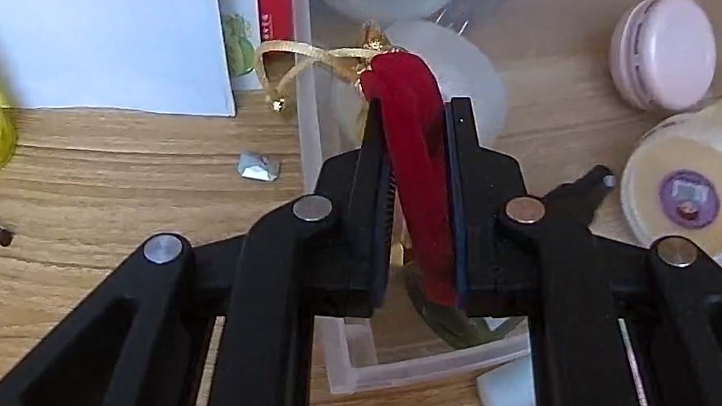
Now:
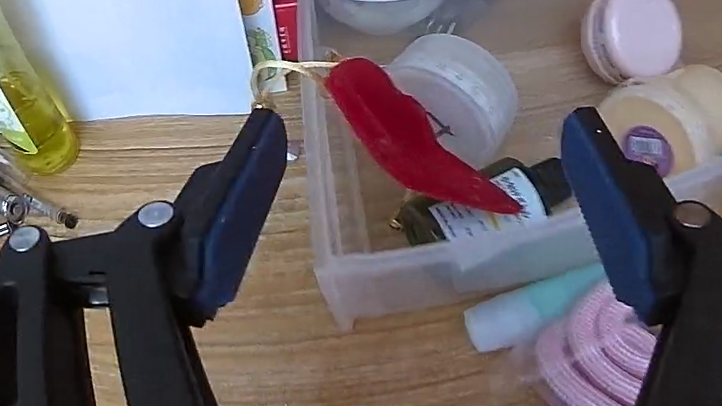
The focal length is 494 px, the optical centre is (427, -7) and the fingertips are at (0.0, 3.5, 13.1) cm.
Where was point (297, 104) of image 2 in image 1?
[280, 107]
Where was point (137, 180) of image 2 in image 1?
[80, 190]
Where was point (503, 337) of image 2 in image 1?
out of view
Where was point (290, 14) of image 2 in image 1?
[278, 0]
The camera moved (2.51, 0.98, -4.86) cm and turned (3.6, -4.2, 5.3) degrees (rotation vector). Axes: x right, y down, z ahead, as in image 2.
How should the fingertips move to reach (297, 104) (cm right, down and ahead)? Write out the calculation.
Same point in image 1: (280, 107)
Lens distortion: small
Without the rotation = (280, 107) rotated by (-3.6, 4.2, -5.3) degrees = (329, 149)
Disparity in y = 149 - 104 = 45 px
Pixels from centre = 149 - (-7) = 156 px
Depth = (focal length * move down - pixels from centre * move ahead) / disparity = (494 * 0.98 - 156 * (-4.86)) / 45 = (484.12 - (-758.16)) / 45 = 1242.28 / 45 = 27.6 cm
Right of the camera ~ -7.6 cm
Down from the camera ~ 6.5 cm
From the fingertips = (right, down, depth) - fingertips = (-7.6, 6.5, 27.6) - (0.0, 3.5, 13.1) = (-7.6, 3.0, 14.5) cm
Is that point where the fingertips would close? no
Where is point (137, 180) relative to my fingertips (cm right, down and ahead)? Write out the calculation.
Same point in image 1: (80, 190)
Lens distortion: too large to triangulate
Depth ~ 21.7 cm
Right of the camera ~ -15.5 cm
Down from the camera ~ 10.0 cm
From the fingertips = (right, down, depth) - fingertips = (-15.5, 10.0, 21.7) - (0.0, 3.5, 13.1) = (-15.5, 6.5, 8.6) cm
Is that point where the fingertips would close? no
